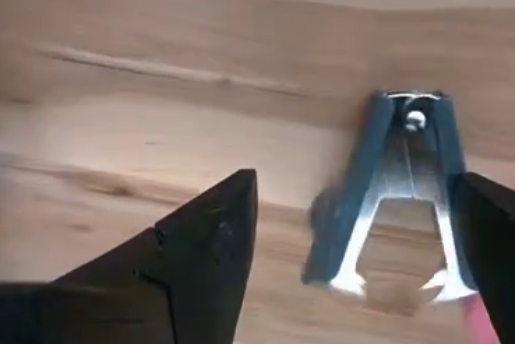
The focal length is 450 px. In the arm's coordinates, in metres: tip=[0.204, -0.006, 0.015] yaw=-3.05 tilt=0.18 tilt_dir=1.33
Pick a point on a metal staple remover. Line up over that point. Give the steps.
Metal staple remover: at (395, 189)
Spot straight below the gripper: (355, 154)
Error right in the picture ≈ 0.012 m
Error up in the picture ≈ -0.011 m
Picture right, in the arm's axes = (cos(yaw), sin(yaw)) = (cos(-3.05), sin(-3.05)) = (-0.996, -0.091)
Picture up, in the arm's axes = (-sin(yaw), cos(yaw)) = (0.091, -0.996)
Move = error right × picture right + error up × picture up = 0.012 × (-0.996, -0.091) + (-0.011) × (0.091, -0.996) = (-0.013, 0.010) m
New position = tip + move = (0.204, -0.006) + (-0.013, 0.010) = (0.191, 0.004) m
Length of the move = √((-0.013)² + 0.010²) = 0.016 m
Lined up before the move (within 0.02 m)? 0.016 < 0.02, so yes
